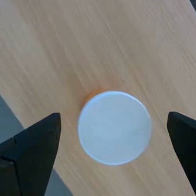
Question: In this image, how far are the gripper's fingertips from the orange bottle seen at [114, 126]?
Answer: 4 mm.

